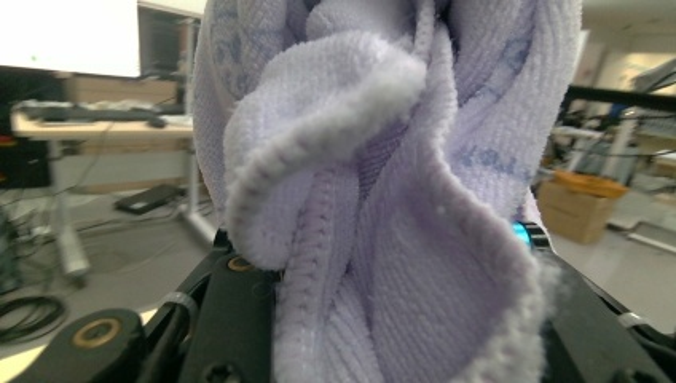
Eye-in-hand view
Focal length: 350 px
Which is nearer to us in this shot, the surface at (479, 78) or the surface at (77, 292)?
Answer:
The surface at (479, 78) is closer.
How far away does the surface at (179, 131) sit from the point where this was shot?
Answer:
Roughly 4.6 feet.
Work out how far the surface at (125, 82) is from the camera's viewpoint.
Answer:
5.4 feet from the camera.
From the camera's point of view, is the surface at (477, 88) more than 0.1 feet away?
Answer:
Yep.
